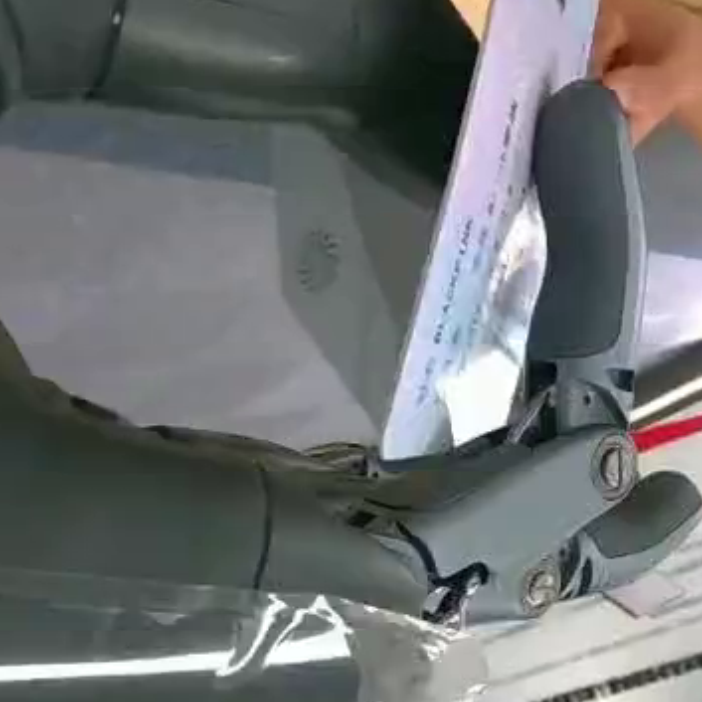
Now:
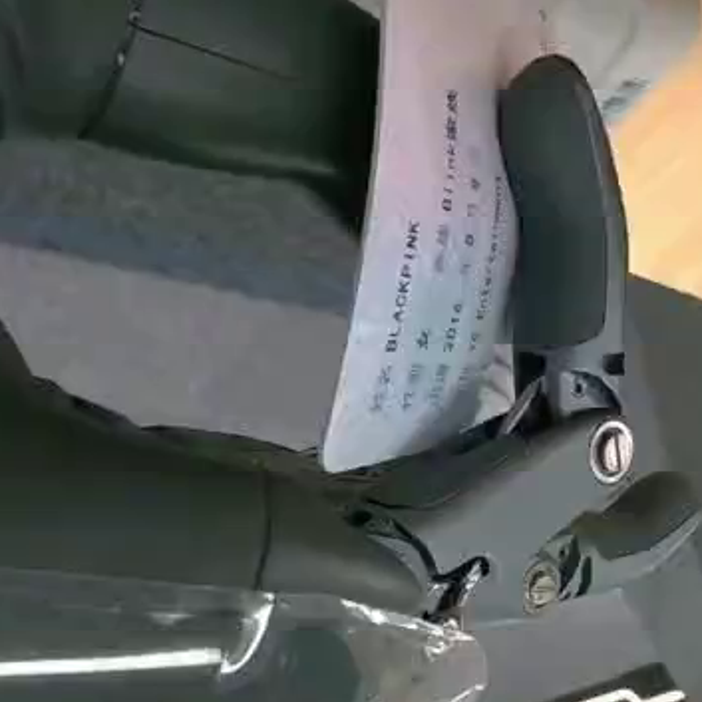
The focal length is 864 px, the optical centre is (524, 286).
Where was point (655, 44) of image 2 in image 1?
out of view
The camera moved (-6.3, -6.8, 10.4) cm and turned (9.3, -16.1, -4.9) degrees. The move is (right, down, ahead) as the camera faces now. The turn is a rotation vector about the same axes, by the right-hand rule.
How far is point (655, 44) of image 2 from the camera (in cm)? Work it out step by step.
Match in image 1: out of view, so can't triangulate
Depth by eye: about 18.8 cm
